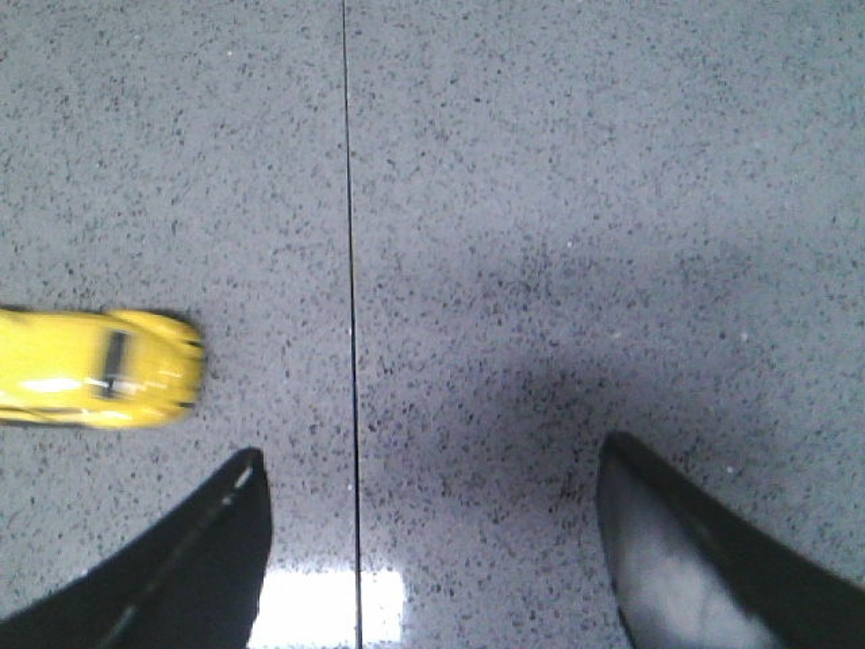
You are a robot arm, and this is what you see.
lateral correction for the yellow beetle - Left by 11.9 centimeters
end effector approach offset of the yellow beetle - 12.3 centimeters
